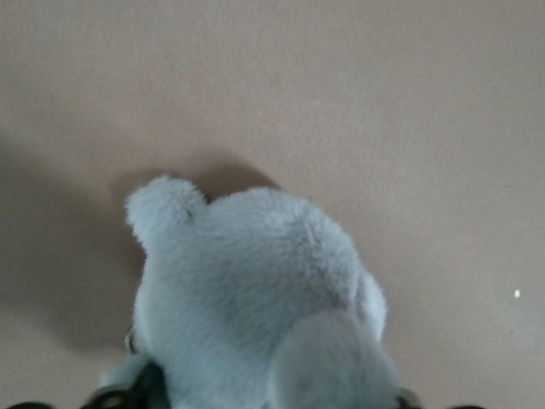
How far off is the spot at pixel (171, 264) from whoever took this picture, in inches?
5.3 inches from the camera.
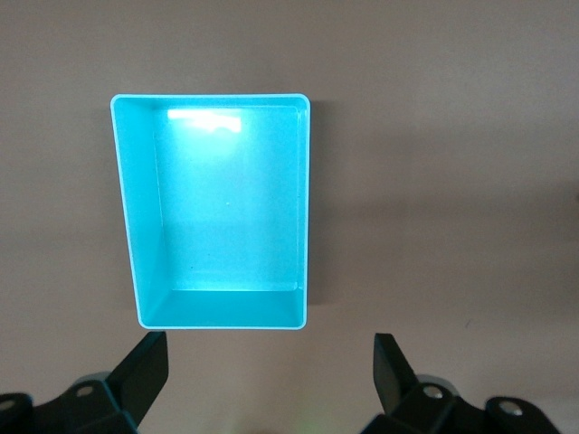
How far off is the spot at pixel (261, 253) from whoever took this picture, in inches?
23.0 inches from the camera.
